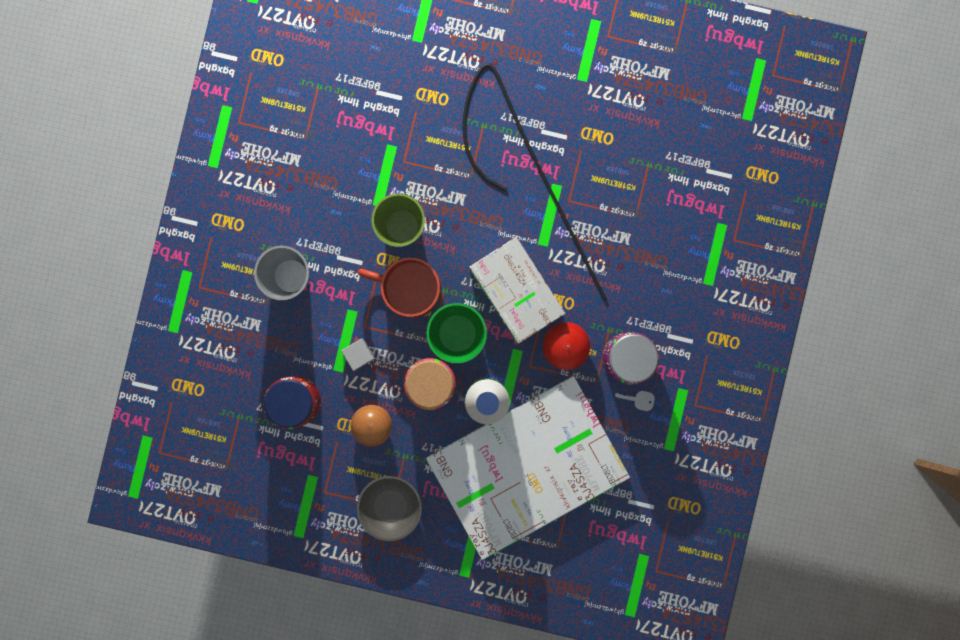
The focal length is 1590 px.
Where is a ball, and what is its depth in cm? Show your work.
Pixel: (371, 425)
Edge pixels: (351, 426), (391, 426)
Size in pixels = 391 - 351 = 40 px
Physical size: about 5.4 cm
Depth = focal length * physical size / size in pixels = 1590 * 5.4 / 40 = 214.7 cm
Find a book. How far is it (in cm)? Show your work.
Pixel: (528, 468)
Edge pixels: (454, 509), (601, 426)
Size in pixels = sqrt((601 - 454)^2 + (509 - 426)^2) = 169 px
Physical size: about 23.1 cm
Depth = focal length * physical size / size in pixels = 1590 * 23.1 / 169 = 217.3 cm
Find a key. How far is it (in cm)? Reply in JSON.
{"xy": [640, 400], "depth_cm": 219.7}
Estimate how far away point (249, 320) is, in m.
2.20
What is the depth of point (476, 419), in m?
2.08
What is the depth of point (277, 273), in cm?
219.9
